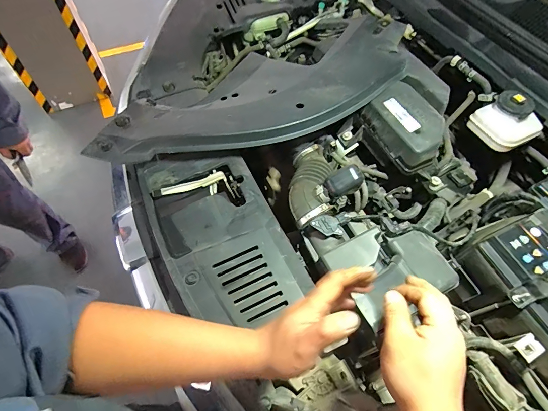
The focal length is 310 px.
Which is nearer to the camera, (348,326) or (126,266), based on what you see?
(348,326)

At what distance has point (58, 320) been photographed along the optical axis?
288 millimetres

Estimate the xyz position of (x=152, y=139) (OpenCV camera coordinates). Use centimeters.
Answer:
(-24.4, -13.3, 62.5)

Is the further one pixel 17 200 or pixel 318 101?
pixel 17 200

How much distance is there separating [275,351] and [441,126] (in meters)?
0.570

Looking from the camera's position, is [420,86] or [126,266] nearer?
[126,266]

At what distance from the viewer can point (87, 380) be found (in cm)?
29.7

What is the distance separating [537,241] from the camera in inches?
20.99

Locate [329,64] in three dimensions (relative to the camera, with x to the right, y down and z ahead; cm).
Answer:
(13.1, -33.3, 73.3)

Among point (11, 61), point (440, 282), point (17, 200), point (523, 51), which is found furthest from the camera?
point (11, 61)

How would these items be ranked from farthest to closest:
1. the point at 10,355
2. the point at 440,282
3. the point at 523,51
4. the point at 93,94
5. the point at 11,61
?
the point at 93,94 → the point at 11,61 → the point at 523,51 → the point at 440,282 → the point at 10,355

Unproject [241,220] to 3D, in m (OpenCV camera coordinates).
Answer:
(-0.064, 0.030, 0.603)

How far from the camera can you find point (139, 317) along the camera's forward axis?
33.0 centimetres

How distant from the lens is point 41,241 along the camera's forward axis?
127.0cm

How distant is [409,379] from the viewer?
0.283m

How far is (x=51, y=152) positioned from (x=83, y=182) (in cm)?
27.0

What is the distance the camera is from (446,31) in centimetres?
81.4

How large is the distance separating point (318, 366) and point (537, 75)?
0.775m

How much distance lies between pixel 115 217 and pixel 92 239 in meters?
1.101

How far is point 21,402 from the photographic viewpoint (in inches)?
9.25

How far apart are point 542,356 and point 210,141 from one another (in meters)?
0.690

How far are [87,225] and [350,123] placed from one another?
4.642ft

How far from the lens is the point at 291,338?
318mm
